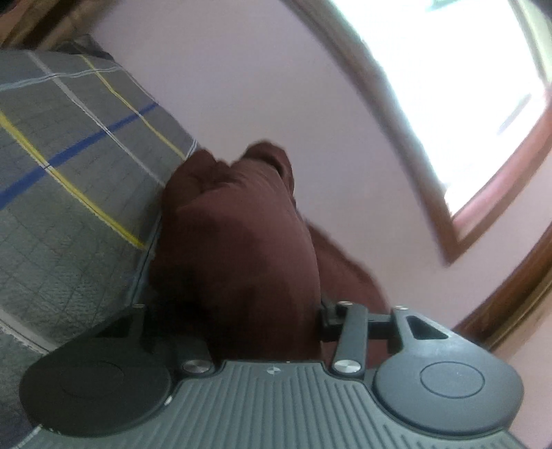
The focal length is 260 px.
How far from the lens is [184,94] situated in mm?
378

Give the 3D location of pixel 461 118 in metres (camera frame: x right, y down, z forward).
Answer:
(0.547, -0.330, 0.564)

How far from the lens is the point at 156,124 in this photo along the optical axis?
0.327 metres

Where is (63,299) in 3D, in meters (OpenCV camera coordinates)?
(-0.102, 0.033, 0.089)

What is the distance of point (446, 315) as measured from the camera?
0.874m

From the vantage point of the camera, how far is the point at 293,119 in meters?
0.437

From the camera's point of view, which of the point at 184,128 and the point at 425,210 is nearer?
the point at 184,128

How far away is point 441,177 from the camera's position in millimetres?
644

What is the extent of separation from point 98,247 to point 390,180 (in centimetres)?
56.1

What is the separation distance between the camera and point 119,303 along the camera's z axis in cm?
12.1

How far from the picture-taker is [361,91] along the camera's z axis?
0.428m

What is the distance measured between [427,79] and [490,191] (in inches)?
20.35

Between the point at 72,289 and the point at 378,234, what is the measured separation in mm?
620

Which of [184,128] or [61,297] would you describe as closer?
[61,297]

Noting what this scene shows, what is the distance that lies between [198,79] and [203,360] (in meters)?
0.437

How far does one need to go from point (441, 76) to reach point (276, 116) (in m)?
0.495

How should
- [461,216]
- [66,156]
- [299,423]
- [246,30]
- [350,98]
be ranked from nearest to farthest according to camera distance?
[299,423] < [66,156] < [246,30] < [350,98] < [461,216]

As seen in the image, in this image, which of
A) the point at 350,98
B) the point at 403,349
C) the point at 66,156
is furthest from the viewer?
the point at 350,98

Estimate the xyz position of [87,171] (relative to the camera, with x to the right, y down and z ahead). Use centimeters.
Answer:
(-14.2, -4.5, 15.3)

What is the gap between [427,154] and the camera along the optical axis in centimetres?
52.4

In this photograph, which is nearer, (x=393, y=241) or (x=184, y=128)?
(x=184, y=128)

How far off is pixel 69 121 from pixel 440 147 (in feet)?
2.601

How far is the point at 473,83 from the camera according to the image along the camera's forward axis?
1.700ft
